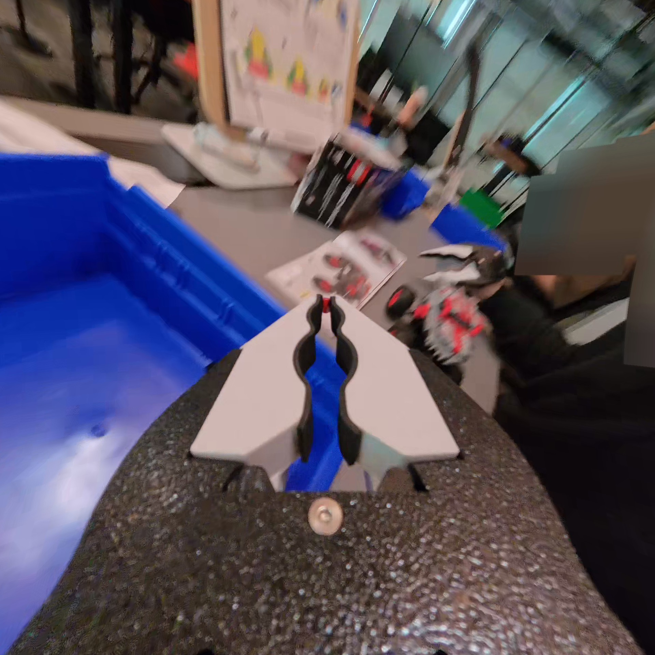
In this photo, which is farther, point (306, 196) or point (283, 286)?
point (306, 196)

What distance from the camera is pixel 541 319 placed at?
56.9cm

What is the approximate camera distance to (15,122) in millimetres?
243

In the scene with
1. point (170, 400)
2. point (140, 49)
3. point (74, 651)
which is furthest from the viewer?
point (140, 49)

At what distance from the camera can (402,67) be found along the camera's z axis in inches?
176.72

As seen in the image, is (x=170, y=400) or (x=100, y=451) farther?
(x=170, y=400)

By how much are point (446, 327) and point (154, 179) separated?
39.6cm

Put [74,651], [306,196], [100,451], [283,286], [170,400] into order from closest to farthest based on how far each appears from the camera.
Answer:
1. [74,651]
2. [100,451]
3. [170,400]
4. [283,286]
5. [306,196]

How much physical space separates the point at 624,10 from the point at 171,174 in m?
6.344

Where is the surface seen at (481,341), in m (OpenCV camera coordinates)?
(0.333, 0.031, 0.595)

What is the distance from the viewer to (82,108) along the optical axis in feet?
4.757

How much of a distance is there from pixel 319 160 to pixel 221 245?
0.235 meters

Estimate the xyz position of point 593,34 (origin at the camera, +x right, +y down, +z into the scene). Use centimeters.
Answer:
(393.3, -433.1, 405.9)

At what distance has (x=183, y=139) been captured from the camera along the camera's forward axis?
483mm

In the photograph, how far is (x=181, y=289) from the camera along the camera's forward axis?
0.233 meters

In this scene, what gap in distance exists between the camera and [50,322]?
0.215m

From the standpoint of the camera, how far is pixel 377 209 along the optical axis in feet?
2.359

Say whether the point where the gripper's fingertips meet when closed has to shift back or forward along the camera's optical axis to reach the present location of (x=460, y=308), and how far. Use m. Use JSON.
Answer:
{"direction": "forward", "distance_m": 0.196}

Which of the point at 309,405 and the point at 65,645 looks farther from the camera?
the point at 309,405

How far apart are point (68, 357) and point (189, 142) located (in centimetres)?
45.1

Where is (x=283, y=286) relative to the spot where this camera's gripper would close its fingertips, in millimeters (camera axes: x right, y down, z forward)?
(-61, -42, 228)

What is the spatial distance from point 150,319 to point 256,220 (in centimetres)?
26.0

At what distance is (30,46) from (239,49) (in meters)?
2.332

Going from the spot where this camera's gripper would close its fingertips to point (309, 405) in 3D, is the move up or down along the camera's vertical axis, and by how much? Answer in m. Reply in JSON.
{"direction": "down", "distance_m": 0.036}

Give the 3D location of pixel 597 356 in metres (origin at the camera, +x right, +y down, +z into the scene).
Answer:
(0.396, 0.043, 0.403)

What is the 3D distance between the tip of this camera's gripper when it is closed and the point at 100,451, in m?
0.183

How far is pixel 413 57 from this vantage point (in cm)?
444.0
